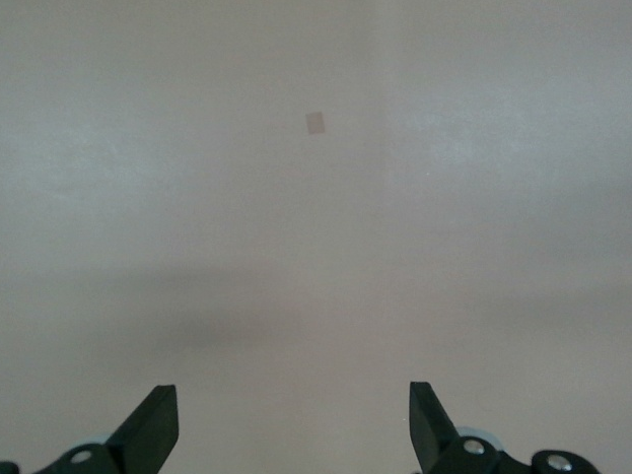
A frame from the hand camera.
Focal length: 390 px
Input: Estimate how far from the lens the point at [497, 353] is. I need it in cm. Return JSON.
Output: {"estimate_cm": 59.5}
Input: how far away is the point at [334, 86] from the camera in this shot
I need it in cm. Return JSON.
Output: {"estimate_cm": 55.3}
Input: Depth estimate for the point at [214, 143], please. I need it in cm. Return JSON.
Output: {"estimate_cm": 56.8}
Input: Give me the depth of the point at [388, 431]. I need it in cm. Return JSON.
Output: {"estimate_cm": 61.6}
